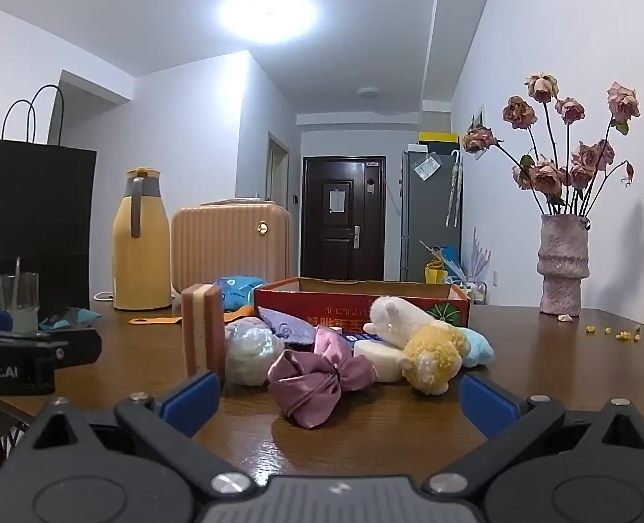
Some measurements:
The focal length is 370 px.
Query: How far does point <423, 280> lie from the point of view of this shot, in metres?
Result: 3.32 m
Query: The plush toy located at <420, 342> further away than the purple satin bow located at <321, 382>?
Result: yes
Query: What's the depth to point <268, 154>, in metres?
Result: 3.96 m
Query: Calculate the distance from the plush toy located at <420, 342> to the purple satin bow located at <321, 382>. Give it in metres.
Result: 0.11 m
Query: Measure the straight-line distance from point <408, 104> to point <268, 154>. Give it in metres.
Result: 1.92 m
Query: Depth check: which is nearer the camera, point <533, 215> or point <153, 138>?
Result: point <533, 215>
